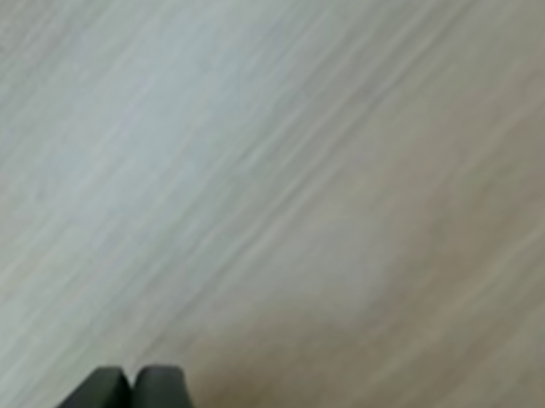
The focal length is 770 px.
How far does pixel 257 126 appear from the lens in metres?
0.13

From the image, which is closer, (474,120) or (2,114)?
(474,120)

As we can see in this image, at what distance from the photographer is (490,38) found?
0.394ft

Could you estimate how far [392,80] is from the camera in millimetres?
124

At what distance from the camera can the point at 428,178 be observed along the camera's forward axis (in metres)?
0.12

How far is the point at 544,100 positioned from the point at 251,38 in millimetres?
48

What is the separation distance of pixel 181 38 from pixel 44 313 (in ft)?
0.18

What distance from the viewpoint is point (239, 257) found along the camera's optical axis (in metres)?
0.13

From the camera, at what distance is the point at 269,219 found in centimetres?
12.9

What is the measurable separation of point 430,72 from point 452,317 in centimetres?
3.8

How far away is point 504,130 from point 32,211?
0.275 feet

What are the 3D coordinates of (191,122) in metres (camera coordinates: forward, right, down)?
(0.133, -0.014, -0.014)

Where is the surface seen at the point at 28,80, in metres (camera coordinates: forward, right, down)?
(0.143, -0.046, -0.023)

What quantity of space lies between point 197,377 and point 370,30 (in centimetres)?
6.4

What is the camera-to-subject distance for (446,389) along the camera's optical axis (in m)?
0.12

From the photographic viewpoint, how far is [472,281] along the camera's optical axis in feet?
0.39

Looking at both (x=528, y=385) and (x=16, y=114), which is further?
(x=16, y=114)

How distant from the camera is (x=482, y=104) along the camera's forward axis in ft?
0.39

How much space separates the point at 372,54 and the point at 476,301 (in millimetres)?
42

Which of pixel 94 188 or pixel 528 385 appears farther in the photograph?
pixel 94 188

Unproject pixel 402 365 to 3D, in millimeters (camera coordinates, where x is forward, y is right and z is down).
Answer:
(122, 20, 25)
